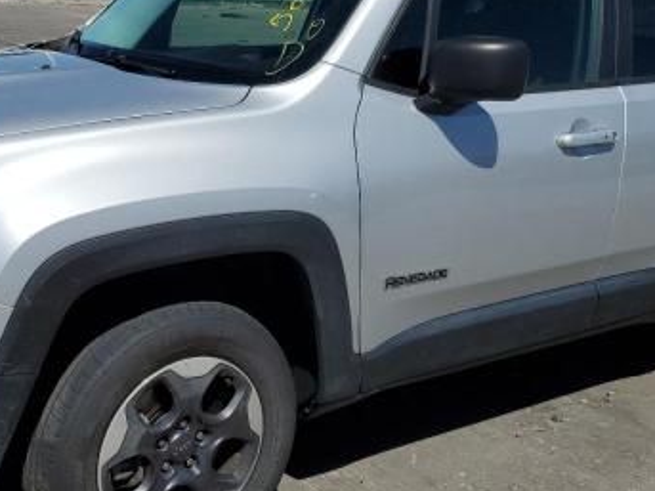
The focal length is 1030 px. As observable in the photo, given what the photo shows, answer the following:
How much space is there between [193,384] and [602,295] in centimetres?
169

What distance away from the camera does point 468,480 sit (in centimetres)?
356

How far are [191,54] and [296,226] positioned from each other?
2.81 feet

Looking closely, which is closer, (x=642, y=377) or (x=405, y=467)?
(x=405, y=467)

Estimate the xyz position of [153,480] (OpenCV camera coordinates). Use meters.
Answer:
(-0.46, 0.62, 2.75)

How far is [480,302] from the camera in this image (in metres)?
3.35

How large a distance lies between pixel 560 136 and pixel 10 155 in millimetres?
1825

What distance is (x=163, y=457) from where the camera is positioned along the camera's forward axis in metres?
2.74

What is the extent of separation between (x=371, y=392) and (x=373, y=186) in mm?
651

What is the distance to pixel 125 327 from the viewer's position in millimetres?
2598

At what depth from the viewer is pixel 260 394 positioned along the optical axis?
2.86 meters

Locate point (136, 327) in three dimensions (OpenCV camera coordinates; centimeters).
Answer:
(-48, 21, 260)

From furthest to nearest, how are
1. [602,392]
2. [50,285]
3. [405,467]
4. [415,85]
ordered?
[602,392], [405,467], [415,85], [50,285]

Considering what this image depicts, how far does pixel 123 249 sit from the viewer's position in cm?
247

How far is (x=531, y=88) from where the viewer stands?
3400 mm

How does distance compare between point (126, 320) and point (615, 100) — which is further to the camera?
point (615, 100)

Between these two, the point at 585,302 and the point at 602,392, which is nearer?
the point at 585,302

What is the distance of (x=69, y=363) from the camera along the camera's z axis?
104 inches

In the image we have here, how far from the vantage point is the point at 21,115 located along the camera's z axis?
2557 millimetres

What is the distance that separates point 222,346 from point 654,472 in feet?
5.87

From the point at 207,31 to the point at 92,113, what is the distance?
0.98 metres

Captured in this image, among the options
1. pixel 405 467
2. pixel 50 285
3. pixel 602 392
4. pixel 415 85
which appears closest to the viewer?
pixel 50 285

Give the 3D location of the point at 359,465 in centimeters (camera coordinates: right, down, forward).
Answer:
(11, 75, 362)
